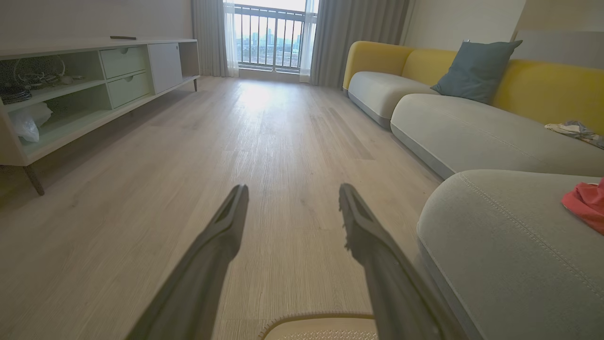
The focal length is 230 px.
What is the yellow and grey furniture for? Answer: sitting or lounging
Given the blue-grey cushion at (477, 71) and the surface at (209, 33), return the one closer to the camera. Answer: The blue-grey cushion at (477, 71).
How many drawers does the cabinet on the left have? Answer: two
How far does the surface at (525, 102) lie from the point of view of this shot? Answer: 1.31 m.
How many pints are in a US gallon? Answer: There are 8 pints in a US gallon.
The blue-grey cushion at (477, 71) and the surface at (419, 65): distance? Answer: 0.92 m.
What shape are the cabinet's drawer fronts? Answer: The drawer fronts are rectangular.
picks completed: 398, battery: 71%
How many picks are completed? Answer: 398 picks are completed.
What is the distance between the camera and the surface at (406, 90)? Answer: 1.78 m.
